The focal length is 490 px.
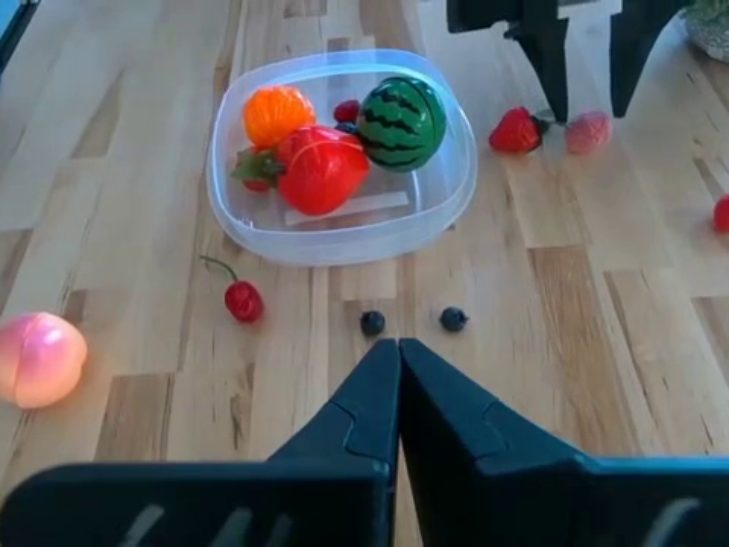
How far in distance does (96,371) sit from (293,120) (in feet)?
0.67

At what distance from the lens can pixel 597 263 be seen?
0.32 metres

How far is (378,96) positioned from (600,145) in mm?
178

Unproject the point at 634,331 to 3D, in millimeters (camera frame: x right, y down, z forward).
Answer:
(160, 35, 294)

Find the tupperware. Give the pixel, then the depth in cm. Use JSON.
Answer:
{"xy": [315, 242], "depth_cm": 32.2}

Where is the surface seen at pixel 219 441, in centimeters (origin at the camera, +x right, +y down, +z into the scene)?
(-8.0, 9.3, 27.1)

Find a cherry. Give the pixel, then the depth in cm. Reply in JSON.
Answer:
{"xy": [242, 298], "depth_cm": 30.3}

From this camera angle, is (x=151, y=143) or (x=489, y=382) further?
(x=151, y=143)

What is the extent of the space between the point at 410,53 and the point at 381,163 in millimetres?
170

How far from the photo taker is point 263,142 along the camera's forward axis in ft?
1.11

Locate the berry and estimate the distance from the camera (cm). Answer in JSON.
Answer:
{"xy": [590, 132], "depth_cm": 36.7}

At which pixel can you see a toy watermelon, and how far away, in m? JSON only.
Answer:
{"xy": [401, 120], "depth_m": 0.318}

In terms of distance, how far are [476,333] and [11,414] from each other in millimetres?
281

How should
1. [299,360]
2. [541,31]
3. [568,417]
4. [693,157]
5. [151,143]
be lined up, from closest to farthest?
[568,417], [299,360], [541,31], [693,157], [151,143]

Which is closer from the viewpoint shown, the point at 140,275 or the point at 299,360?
the point at 299,360

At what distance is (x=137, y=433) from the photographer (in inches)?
10.84

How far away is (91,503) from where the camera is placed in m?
0.04

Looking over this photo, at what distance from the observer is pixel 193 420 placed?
278mm

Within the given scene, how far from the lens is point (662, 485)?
3.5 cm

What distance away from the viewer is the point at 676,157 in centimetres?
36.9

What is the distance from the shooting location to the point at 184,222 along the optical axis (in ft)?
1.18
